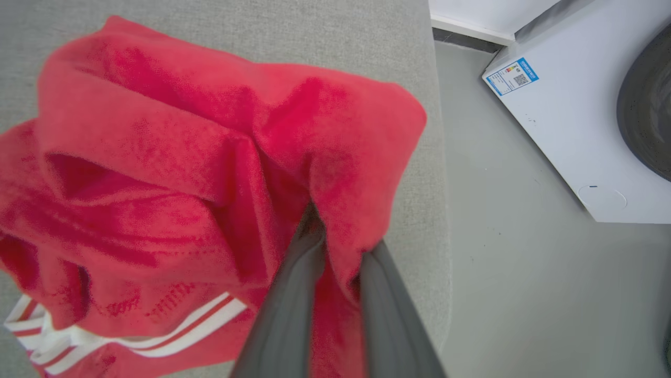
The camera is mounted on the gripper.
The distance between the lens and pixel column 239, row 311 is 11.9 cm.
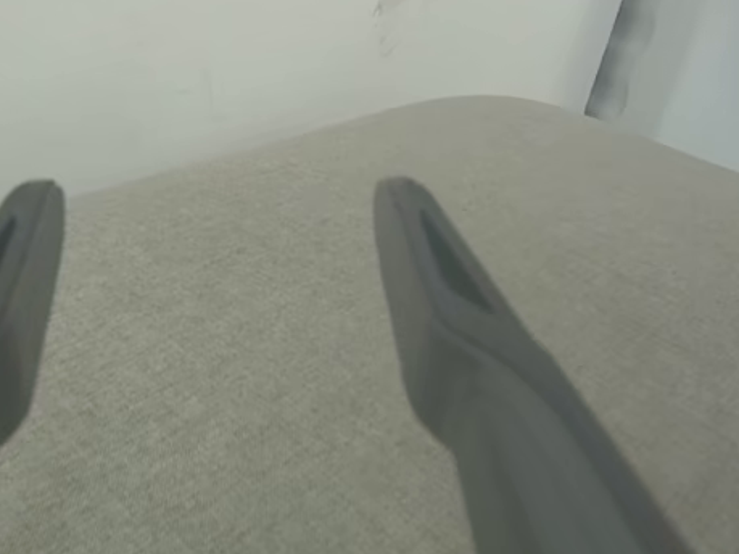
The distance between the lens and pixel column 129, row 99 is 52.3 cm.
